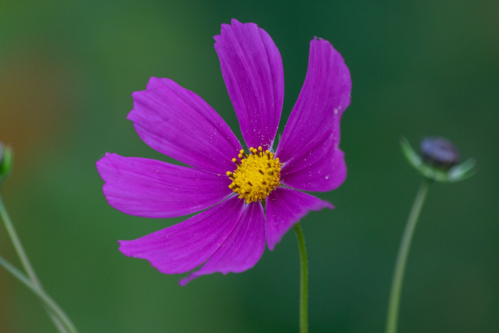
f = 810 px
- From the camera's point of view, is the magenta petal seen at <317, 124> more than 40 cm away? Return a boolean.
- false
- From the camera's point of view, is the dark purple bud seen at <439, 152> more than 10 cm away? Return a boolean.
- true
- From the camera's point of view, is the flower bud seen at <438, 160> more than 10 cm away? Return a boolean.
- true
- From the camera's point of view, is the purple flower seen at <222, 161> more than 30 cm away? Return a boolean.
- false
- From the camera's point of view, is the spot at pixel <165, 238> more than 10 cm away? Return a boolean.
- true
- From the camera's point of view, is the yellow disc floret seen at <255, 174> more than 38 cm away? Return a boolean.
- false
